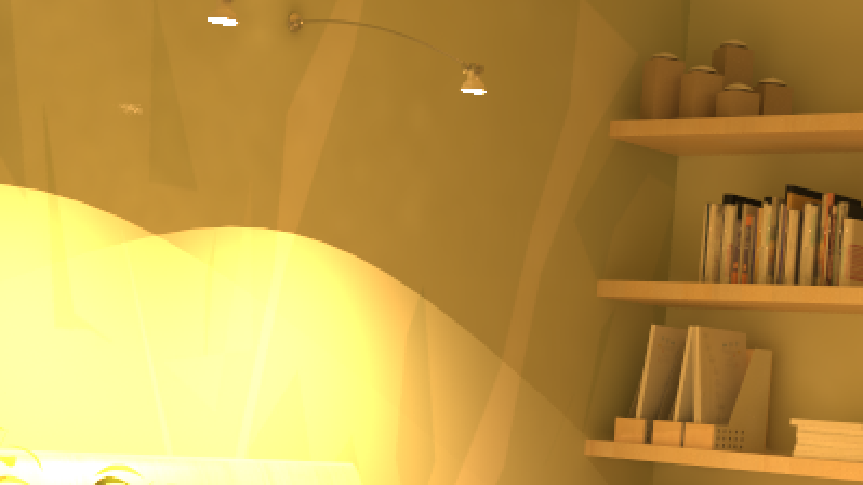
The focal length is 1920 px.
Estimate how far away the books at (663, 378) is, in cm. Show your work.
Edge pixels: (671, 326), (649, 431)
Real size ≈ 27.4 cm
Size in the image = √((671 − 649)² + (431 − 326)²) = 107 px
Depth = focal length × real size / size in the image = 1920 × 27.4 / 107 = 491.7 cm
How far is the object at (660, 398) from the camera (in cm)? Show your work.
Edge pixels: (674, 340), (631, 443)
Real size ≈ 28.5 cm
Size in the image = √((674 − 631)² + (443 − 340)²) = 112 px
Depth = focal length × real size / size in the image = 1920 × 28.5 / 112 = 488.6 cm
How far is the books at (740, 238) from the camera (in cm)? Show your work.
Edge pixels: (742, 195), (733, 282)
Real size ≈ 21.7 cm
Size in the image = √((742 − 733)² + (282 − 195)²) = 87 px
Depth = focal length × real size / size in the image = 1920 × 21.7 / 87 = 478.9 cm
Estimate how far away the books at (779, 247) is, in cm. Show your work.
Edge pixels: (781, 202), (775, 282)
Real size ≈ 19.4 cm
Size in the image = √((781 − 775)² + (282 − 202)²) = 80 px
Depth = focal length × real size / size in the image = 1920 × 19.4 / 80 = 465.6 cm
